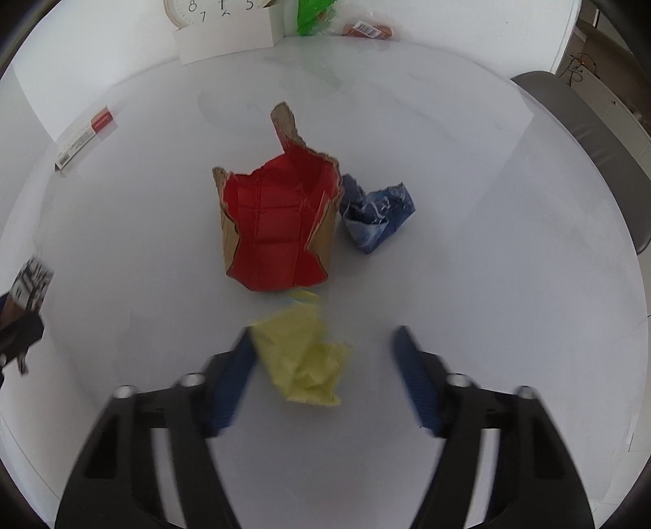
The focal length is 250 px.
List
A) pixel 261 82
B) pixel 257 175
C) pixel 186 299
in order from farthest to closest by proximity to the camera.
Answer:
1. pixel 261 82
2. pixel 257 175
3. pixel 186 299

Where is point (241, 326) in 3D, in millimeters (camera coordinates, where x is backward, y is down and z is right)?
(-126, 31, -44)

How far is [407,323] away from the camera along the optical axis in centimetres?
12.6

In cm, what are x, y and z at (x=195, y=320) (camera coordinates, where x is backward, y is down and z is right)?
(-12.7, 2.9, -7.4)

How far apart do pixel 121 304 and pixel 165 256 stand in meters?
0.050

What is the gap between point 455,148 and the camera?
0.181m

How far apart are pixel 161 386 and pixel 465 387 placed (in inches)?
5.96

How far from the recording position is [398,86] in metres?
0.227

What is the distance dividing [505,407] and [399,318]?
0.246ft

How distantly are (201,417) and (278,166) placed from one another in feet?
0.461

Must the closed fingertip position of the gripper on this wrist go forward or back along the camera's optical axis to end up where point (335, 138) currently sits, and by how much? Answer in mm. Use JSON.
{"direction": "forward", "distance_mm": 53}

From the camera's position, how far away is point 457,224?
0.492 feet

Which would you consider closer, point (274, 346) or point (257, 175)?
point (274, 346)

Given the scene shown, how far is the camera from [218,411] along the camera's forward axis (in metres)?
0.068

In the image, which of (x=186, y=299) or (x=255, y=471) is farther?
(x=186, y=299)

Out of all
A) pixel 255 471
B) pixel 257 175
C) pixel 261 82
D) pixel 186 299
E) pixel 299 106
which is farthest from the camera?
pixel 261 82

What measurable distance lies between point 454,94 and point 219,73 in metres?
0.325

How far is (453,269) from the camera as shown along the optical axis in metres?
0.137

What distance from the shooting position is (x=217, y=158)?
0.177m

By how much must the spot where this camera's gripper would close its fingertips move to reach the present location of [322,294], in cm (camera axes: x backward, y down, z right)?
(-0.3, -2.3, -0.3)

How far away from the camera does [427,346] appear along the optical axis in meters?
0.120

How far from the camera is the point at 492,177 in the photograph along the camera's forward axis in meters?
0.169

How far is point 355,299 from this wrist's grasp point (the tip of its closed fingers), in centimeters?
2.5

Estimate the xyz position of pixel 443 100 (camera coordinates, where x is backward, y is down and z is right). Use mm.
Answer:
(-218, -195, 137)

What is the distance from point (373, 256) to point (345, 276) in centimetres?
2.1

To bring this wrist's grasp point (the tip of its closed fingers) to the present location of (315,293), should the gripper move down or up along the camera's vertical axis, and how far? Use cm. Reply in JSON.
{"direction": "up", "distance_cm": 2.4}

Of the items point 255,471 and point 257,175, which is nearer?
point 255,471
